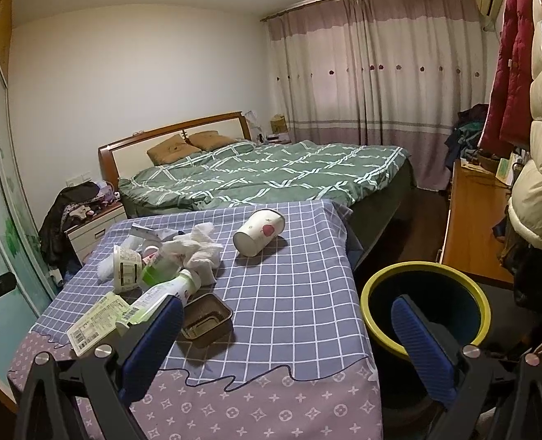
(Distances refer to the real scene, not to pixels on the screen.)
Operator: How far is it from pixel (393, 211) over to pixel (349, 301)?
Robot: 61.2 inches
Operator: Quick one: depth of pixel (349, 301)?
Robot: 12.4 inches
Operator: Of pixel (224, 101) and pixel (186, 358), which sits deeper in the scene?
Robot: pixel (224, 101)
